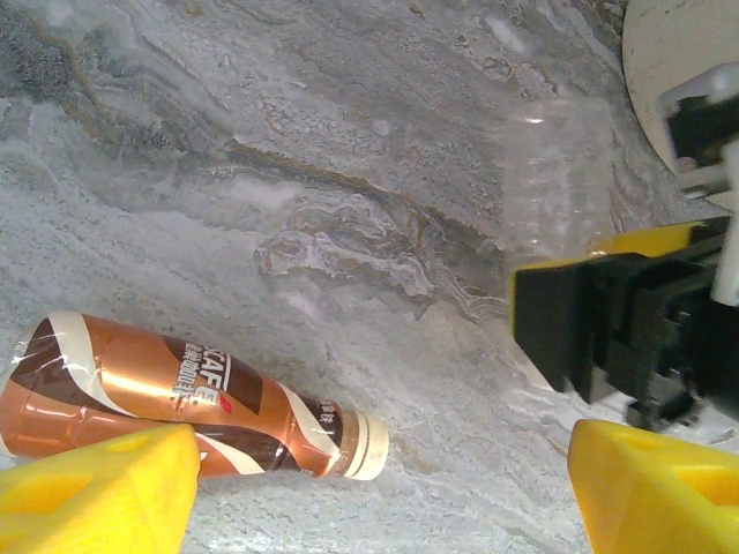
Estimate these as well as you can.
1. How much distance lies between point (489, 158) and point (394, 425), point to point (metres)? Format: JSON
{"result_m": 0.175}
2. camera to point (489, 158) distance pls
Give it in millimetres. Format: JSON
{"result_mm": 290}
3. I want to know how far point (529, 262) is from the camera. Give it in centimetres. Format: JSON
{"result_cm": 29.2}
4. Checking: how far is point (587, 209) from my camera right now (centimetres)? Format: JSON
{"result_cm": 30.7}
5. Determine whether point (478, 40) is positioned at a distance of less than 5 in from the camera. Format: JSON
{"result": false}
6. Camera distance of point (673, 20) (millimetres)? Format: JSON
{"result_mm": 283}
